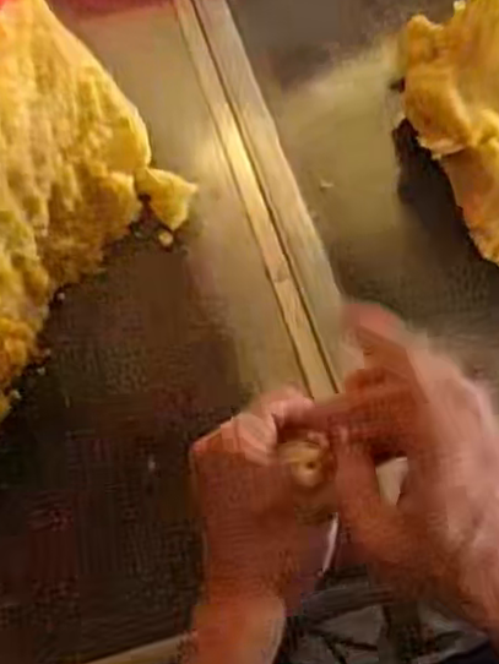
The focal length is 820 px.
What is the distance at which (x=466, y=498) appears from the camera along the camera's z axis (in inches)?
13.03

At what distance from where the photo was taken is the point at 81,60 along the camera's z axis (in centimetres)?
54.0

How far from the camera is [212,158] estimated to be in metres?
0.578

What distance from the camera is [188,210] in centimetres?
55.5

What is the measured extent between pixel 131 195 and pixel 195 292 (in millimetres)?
74

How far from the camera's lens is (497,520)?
1.096 feet

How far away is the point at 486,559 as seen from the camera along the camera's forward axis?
1.084ft

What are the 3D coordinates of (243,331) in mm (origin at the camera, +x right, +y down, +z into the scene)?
(-3, 1, 515)

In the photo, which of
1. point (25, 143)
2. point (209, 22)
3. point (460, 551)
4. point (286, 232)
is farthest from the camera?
point (209, 22)

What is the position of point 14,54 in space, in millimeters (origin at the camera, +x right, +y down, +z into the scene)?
(-120, -141, 463)

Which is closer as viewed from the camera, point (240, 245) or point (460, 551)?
point (460, 551)

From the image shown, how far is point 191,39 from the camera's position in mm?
633

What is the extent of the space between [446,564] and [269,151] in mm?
324

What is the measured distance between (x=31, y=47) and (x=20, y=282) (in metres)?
0.128

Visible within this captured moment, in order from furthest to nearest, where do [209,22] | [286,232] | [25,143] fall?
[209,22], [286,232], [25,143]

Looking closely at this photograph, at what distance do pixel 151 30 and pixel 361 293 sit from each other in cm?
25.1

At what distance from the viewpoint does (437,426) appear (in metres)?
0.340

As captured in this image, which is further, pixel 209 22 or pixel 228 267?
pixel 209 22

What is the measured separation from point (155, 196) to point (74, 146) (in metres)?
0.058

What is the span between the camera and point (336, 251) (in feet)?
2.106

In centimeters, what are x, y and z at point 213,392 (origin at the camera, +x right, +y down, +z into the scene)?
(-2.1, 3.7, 49.4)

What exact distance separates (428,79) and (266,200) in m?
0.123

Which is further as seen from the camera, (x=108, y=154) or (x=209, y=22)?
(x=209, y=22)
